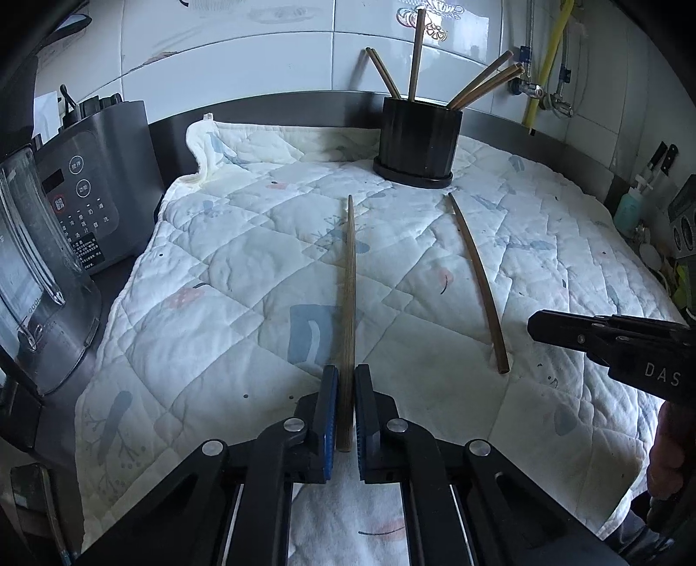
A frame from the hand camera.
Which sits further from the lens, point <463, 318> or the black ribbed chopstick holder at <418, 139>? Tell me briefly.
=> The black ribbed chopstick holder at <418, 139>, it's more distant.
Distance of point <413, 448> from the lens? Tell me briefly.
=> It's about 0.07 meters away.
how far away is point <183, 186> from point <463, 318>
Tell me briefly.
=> It's about 0.35 meters.
